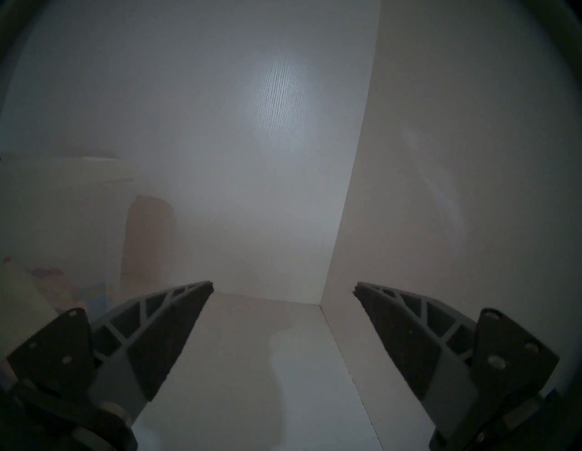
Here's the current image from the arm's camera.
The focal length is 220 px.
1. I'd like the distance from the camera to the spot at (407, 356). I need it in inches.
approximately 3 in
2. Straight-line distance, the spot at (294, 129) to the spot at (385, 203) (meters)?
approximately 0.23 m
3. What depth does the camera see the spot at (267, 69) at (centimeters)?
approximately 41 cm
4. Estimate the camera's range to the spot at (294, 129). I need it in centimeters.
approximately 43 cm
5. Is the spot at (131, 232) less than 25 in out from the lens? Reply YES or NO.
YES
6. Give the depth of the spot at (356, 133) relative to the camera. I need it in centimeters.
approximately 44 cm
